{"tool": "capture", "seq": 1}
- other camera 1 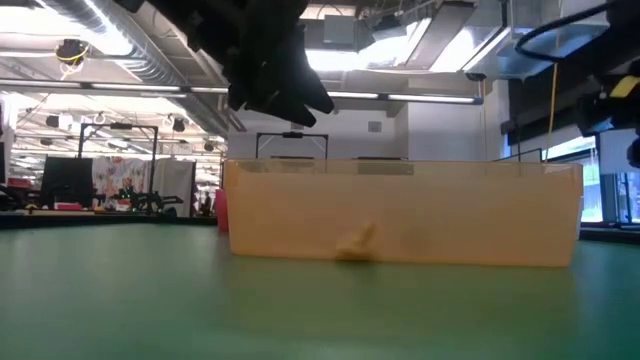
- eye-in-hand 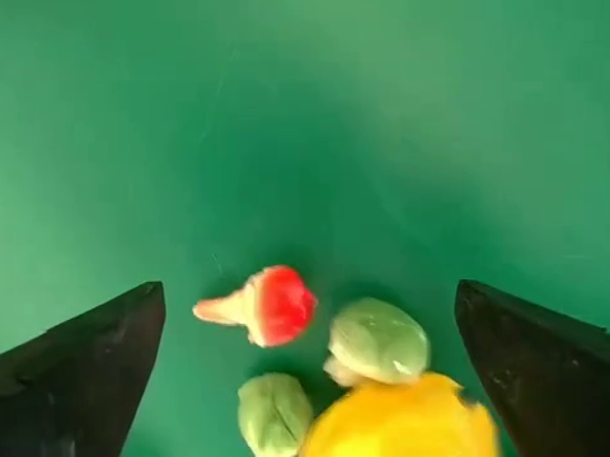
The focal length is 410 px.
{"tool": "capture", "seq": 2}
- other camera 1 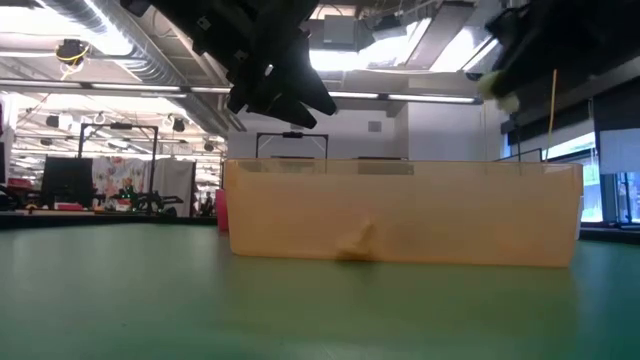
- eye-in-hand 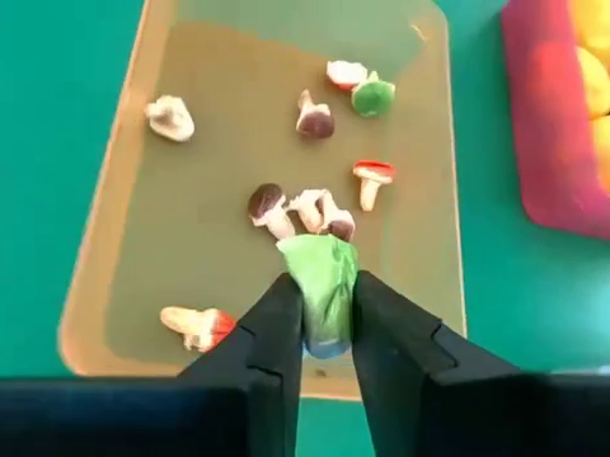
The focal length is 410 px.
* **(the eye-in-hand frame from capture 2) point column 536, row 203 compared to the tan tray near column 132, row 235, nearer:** the tan tray near column 132, row 235
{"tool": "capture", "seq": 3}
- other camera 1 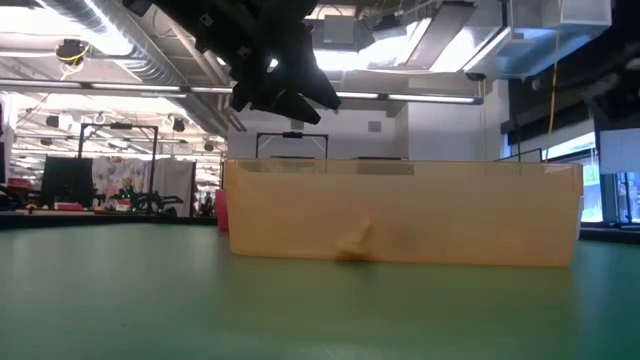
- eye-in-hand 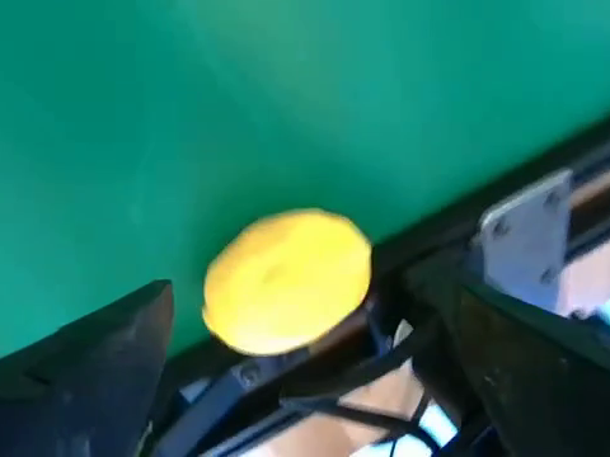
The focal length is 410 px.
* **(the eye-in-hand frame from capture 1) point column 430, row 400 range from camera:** 11.0 centimeters
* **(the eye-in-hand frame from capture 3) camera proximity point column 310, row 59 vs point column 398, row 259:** point column 310, row 59
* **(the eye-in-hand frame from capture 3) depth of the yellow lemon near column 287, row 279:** 13.2 centimeters
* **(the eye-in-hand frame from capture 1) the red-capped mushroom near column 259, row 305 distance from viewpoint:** 12.6 centimeters
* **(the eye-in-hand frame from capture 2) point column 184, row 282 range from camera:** 23.2 centimeters
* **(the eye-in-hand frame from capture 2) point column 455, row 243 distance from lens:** 22.6 centimeters
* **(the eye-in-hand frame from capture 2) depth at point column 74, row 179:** 22.8 centimeters
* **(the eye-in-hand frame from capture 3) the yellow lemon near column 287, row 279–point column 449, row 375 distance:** 8.8 centimeters
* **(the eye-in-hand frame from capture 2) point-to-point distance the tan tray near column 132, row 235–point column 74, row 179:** 4.7 centimeters
